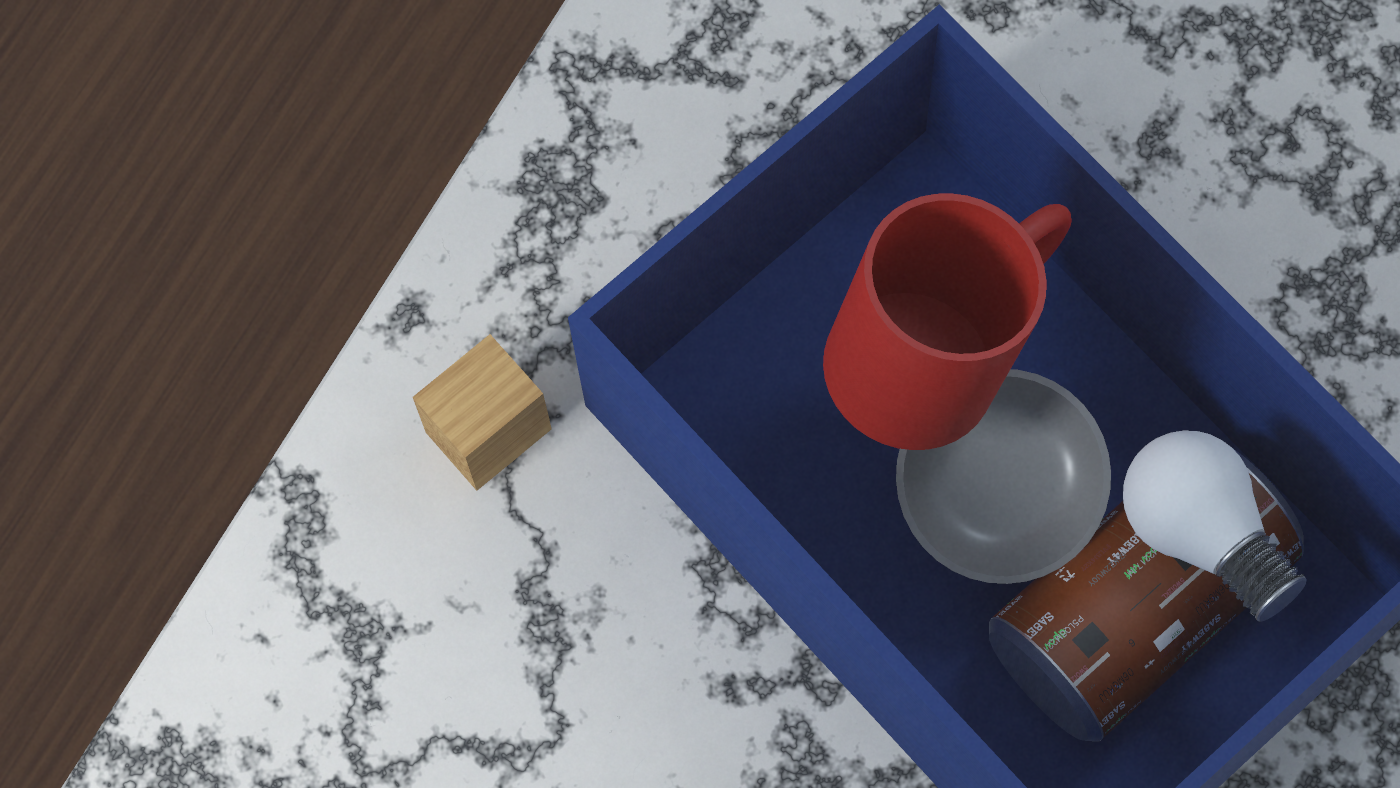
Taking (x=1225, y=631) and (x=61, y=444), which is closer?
(x=1225, y=631)

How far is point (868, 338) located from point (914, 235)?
0.054 metres

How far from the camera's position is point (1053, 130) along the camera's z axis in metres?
1.272

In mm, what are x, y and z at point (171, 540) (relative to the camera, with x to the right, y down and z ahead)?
(-344, 95, 2063)

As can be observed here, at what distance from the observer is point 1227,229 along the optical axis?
1385mm

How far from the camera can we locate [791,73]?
141.1 cm

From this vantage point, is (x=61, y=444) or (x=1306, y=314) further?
(x=61, y=444)

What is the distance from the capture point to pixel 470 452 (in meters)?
1.308

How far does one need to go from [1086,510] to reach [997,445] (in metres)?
0.045

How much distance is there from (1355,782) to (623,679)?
306 mm

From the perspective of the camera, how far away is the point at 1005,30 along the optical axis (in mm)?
1415

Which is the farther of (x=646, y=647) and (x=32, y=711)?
(x=32, y=711)

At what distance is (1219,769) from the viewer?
1.196 m

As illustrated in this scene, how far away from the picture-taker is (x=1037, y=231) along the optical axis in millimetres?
1231

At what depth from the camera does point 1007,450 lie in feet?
4.283

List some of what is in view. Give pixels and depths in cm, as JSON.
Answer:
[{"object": "mug", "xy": [945, 303], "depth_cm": 129.4}, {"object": "bowl", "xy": [1010, 485], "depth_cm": 130.5}]

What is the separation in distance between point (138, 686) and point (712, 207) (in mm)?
320

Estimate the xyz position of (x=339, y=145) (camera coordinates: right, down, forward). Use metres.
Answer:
(-0.243, -0.168, 2.142)
